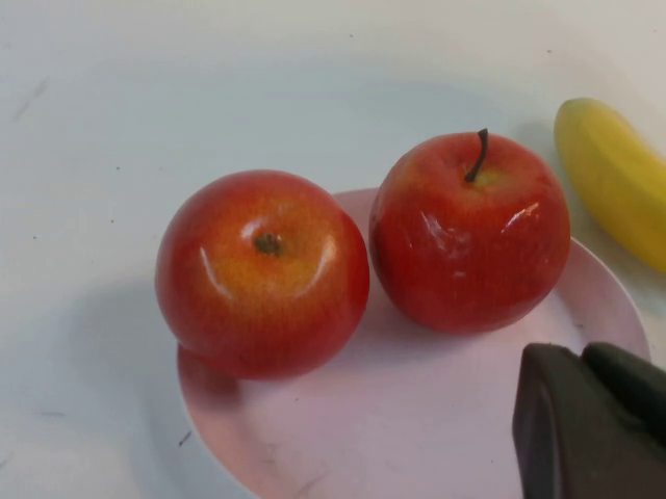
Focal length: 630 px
Q: Which is at a greater distance from the camera, the pink plate seen at (x=416, y=417) or the apples seen at (x=262, y=272)?
A: the pink plate
Q: Estimate depth: the spot at (x=69, y=221). Give it in centimeters.
A: approximately 26.7 cm
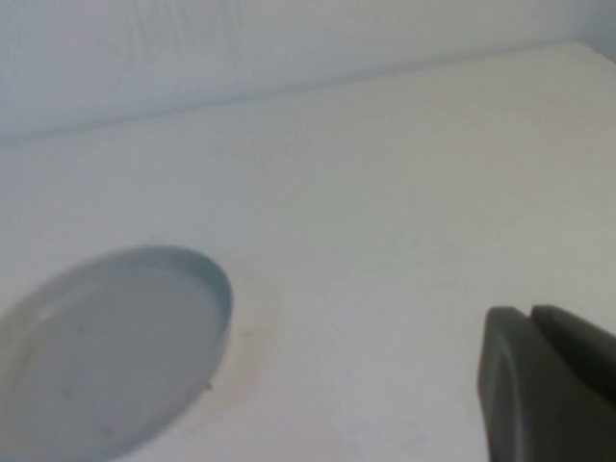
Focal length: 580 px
Q: Which is at a greater distance from the camera, the spot at (x=604, y=320) or the spot at (x=346, y=257)?
A: the spot at (x=346, y=257)
Q: Estimate depth: the grey-blue plate seen at (x=106, y=346). Give it in centimeters.
A: approximately 39.7 cm
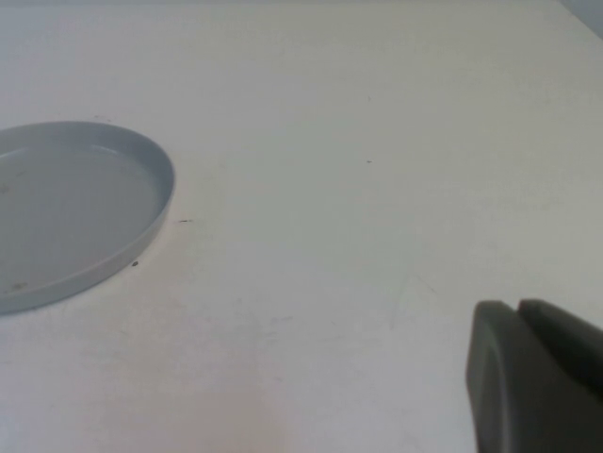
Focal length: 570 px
Q: Which is at a greater distance from the camera, the spot at (x=350, y=317) or the grey-blue plate seen at (x=66, y=209)?
A: the grey-blue plate seen at (x=66, y=209)
Q: Estimate depth: the spot at (x=445, y=122). Give it in centimeters.
A: approximately 50.2 cm
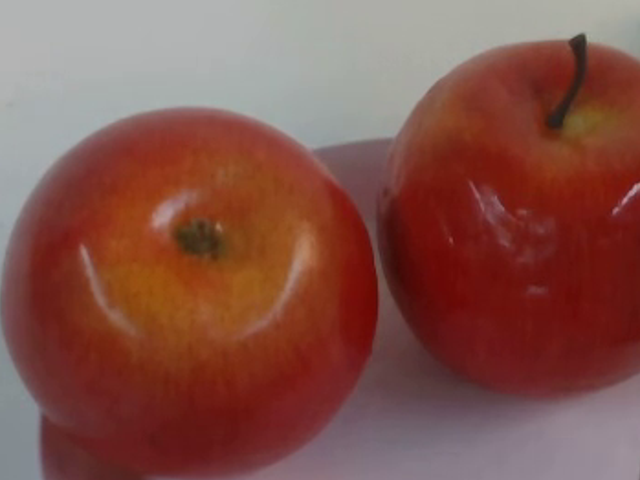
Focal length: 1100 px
Q: Estimate depth: the apple seen at (x=554, y=220). Give it in centimeters.
A: approximately 18.1 cm
